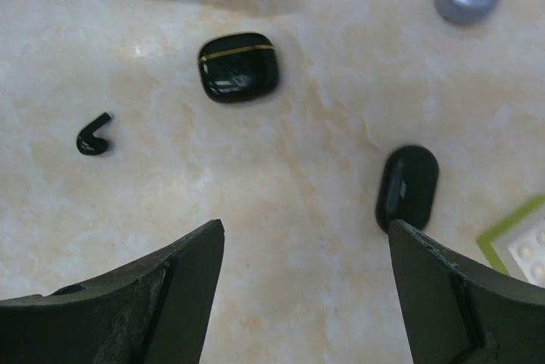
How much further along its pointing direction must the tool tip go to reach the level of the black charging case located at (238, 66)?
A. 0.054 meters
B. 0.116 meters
B.
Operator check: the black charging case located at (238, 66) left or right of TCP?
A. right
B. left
B.
